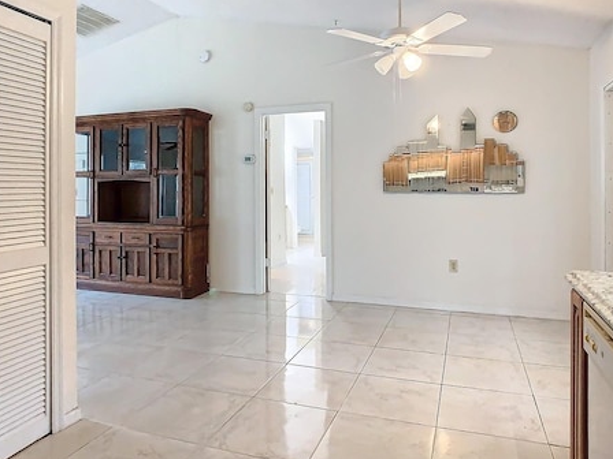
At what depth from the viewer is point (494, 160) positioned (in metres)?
4.13

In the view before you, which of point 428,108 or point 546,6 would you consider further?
point 428,108

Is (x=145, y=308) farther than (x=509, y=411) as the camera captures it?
Yes

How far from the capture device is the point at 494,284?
14.0ft

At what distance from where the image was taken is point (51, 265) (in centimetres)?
224

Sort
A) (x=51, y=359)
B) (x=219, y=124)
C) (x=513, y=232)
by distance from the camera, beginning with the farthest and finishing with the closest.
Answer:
(x=219, y=124) > (x=513, y=232) > (x=51, y=359)

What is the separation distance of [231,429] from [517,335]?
8.06 ft

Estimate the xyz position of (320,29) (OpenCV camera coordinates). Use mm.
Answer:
(144, -2020, 4488)

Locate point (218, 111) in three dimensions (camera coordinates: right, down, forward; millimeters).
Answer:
(-976, -1318, 5021)

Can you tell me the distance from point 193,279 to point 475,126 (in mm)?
3216

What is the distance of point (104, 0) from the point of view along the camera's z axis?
4.23 m

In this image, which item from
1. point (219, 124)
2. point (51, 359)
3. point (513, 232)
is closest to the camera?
point (51, 359)

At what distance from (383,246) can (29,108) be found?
10.7ft

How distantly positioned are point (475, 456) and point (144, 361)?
2160 mm

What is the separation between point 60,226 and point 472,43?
363cm

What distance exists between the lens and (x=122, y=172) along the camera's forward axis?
504 cm

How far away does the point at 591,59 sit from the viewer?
12.3 ft

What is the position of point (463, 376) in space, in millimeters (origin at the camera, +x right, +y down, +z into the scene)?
(976, 906, 2957)

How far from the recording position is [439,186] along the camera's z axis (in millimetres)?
4324

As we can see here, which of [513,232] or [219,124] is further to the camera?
[219,124]

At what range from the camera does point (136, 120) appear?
4.93m

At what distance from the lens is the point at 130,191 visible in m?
5.65

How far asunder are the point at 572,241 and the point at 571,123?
1.02 meters
